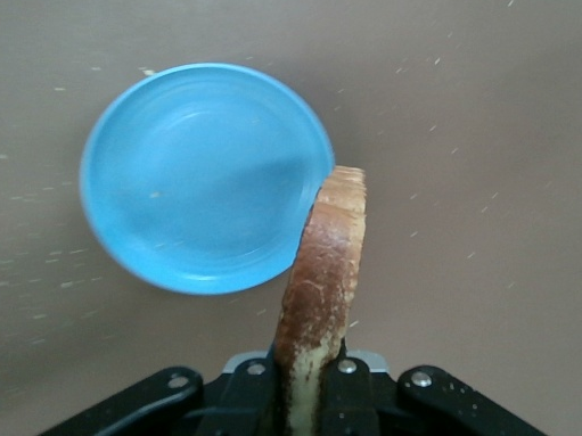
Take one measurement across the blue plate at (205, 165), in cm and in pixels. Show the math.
True size ≈ 19.5 cm
Opposite edges: (155, 283), (246, 68)
Size in pixels = √((246 − 155)² + (283 − 68)²) = 233 px
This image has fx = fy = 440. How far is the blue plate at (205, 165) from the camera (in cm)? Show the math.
Distance from the camera = focal length × true size / size in pixels = 440 × 19.5 / 233 = 36.8 cm
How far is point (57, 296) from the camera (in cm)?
37.3
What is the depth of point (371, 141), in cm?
42.0
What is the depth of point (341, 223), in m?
0.12
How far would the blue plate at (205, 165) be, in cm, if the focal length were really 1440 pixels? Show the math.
Distance from the camera = focal length × true size / size in pixels = 1440 × 19.5 / 233 = 120.5 cm
